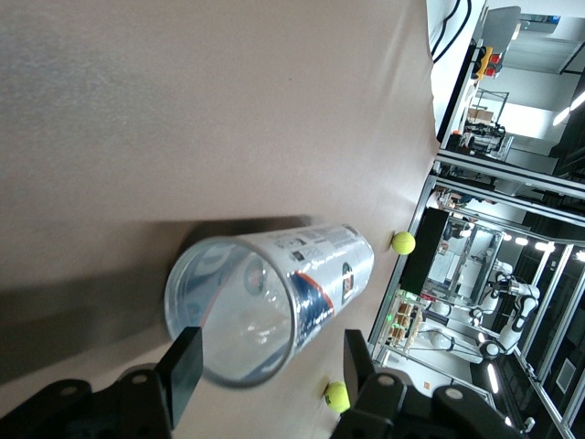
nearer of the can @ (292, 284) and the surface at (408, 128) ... the can @ (292, 284)
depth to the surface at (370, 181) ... 21.2 inches
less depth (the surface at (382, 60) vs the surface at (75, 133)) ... the surface at (75, 133)
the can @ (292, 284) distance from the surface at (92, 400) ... 3.5 inches
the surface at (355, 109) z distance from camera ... 14.4 inches
